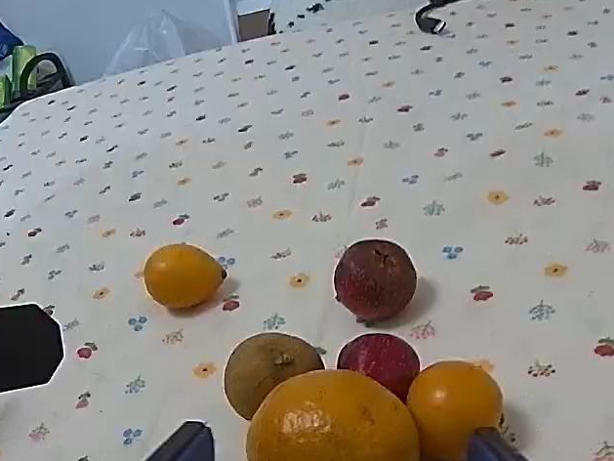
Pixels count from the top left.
Prompt: Which way, right or left in the camera's view, would the yellow-orange fruit at column 180, row 276 move if kicked on the side turned toward the dark red fruit at column 373, row 279?
A. right B. left
Response: B.

Prompt: To stack the yellow-orange fruit at column 180, row 276 on top of the dark red fruit at column 373, row 279, which way across the picture must the yellow-orange fruit at column 180, row 276 be moved, right or left?
A. right B. left
Response: A.

Prompt: Panning a tight window horizontally from the small orange fruit at column 454, row 408 toward the large orange at column 332, row 449: is that a pan to the right or left?
A. left B. right
Response: A.

Prompt: Suppose the picture is drawn on a screen starting at its top row. Which shows up first, the dark red fruit at column 373, row 279 or the large orange at column 332, row 449?
A. the large orange B. the dark red fruit
Response: B.

Prompt: If the yellow-orange fruit at column 180, row 276 is ranked as more distant from the camera than the large orange at column 332, row 449, is that ranking wrong or correct?
A. wrong B. correct
Response: B.

Prompt: If a cover slid in from the right edge of the image, would the large orange at column 332, row 449 be hidden after or before the small orange fruit at column 454, row 408?
A. before B. after
Response: B.

